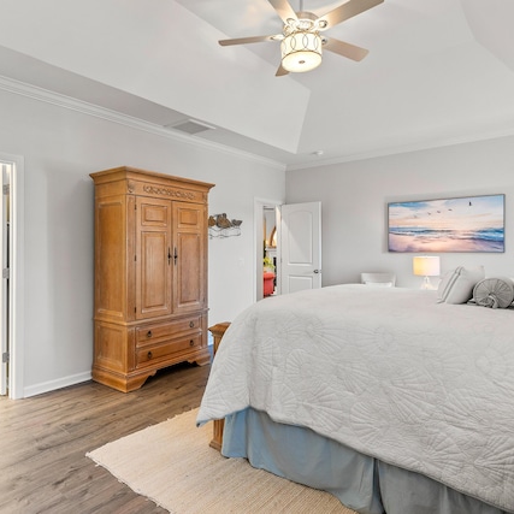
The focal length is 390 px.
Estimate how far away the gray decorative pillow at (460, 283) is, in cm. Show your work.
Edges: (437, 301), (482, 267)
Real size ≈ 32.3 cm
Apparent size = √((482 − 437)² + (301 − 267)²) = 56 px
Depth = focal length × real size / apparent size = 390 × 32.3 / 56 = 224.9 cm
